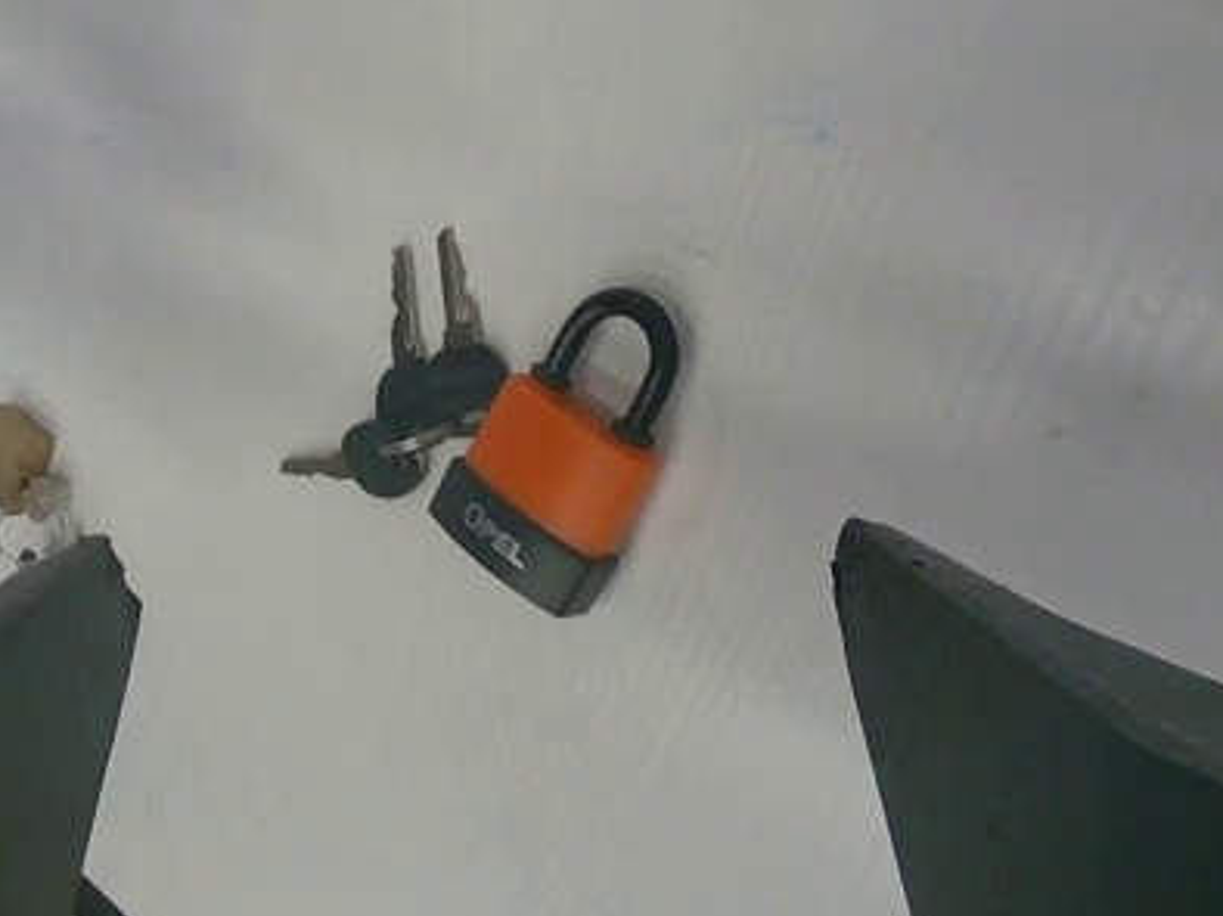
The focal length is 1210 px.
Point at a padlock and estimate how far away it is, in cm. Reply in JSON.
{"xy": [541, 501], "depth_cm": 27.6}
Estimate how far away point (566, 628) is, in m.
0.298
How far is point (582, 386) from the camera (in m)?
0.292
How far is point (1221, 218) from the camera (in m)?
0.216
